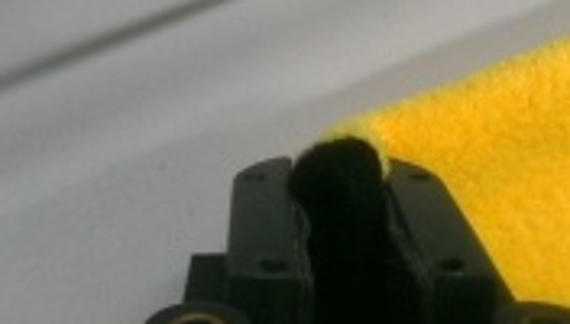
pixel <296, 264> depth estimate ... 8 centimeters
distance camera to pixel <118, 260> ... 12 centimeters
est. distance pixel <322, 11> to pixel <335, 189> ... 6 centimeters
